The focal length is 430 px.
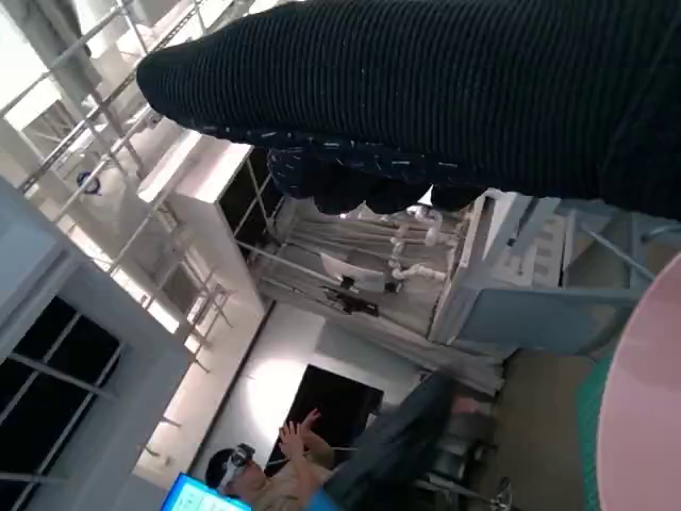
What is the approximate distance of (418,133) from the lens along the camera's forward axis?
0.075 m

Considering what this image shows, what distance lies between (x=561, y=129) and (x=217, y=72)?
0.206 feet

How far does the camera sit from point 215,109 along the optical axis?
0.283ft

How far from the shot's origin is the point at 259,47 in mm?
80

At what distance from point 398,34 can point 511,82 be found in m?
0.021

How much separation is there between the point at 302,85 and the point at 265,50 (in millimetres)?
10

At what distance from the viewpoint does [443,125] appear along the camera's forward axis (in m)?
0.073

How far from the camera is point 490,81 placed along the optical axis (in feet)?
0.222

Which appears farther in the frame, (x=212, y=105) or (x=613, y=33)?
(x=212, y=105)

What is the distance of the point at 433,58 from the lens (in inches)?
2.75

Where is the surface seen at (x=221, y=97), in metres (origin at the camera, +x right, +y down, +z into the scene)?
(-0.023, -0.031, 0.085)

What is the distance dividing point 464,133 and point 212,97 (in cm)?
5.0

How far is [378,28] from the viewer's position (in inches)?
2.90

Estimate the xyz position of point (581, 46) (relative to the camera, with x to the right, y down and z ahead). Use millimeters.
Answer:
(35, -30, 61)

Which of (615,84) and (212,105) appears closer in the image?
(615,84)

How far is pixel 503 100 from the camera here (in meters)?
0.068

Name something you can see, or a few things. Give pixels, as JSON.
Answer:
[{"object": "person", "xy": [301, 468]}]
